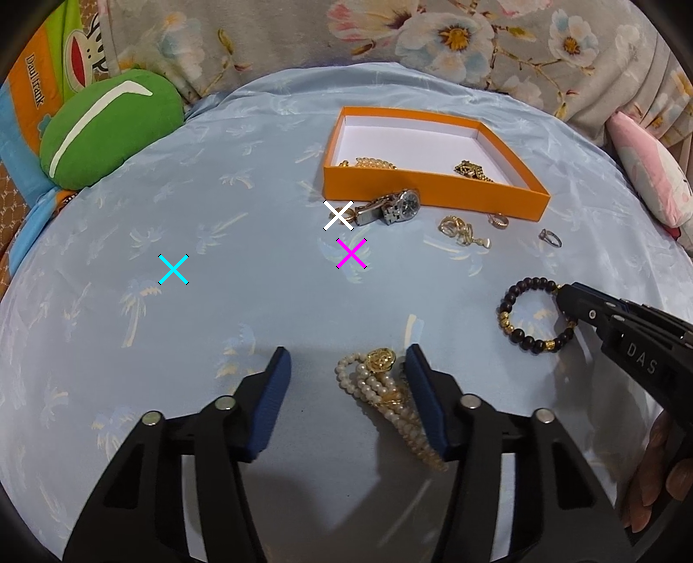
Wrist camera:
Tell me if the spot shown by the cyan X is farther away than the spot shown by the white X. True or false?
False.
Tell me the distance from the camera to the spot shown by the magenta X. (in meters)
Depth: 0.173 metres.
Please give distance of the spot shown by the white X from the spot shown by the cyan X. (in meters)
0.132 metres
